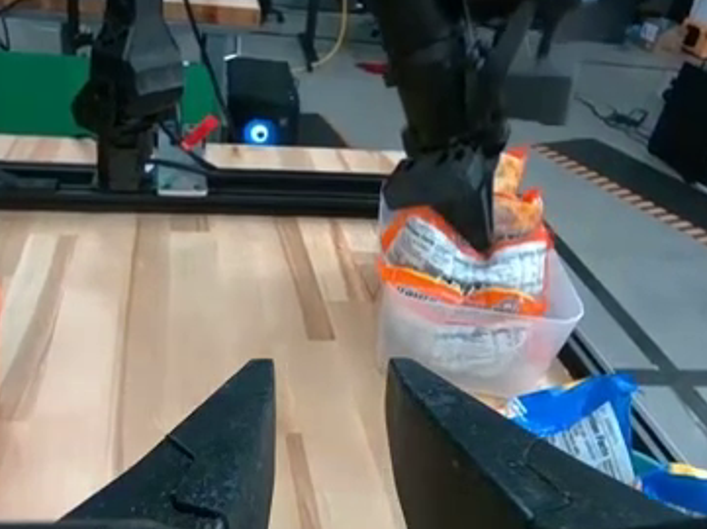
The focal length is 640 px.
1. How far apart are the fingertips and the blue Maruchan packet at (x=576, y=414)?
22.0 centimeters
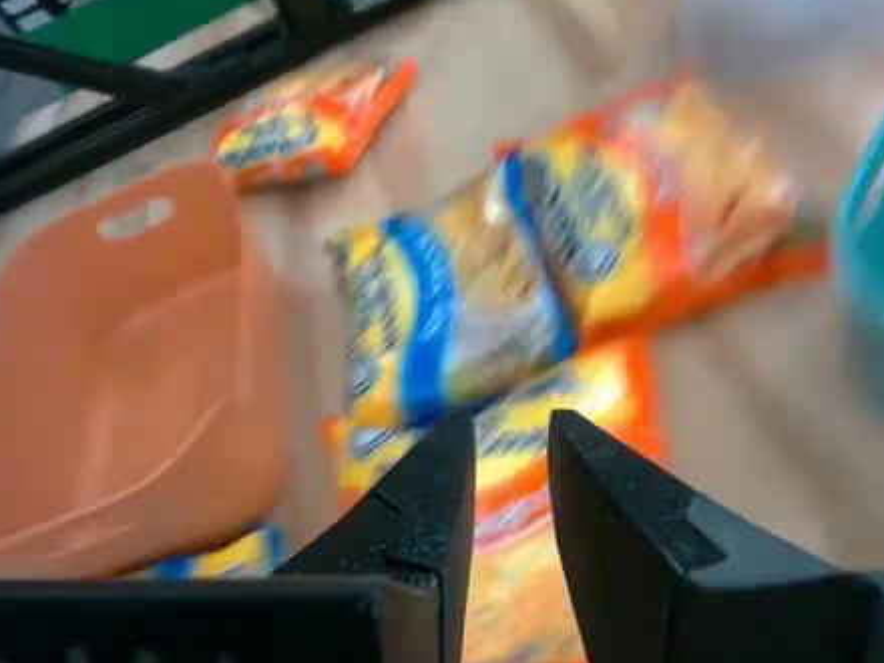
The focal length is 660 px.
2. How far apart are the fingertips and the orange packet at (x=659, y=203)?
20.9 centimeters
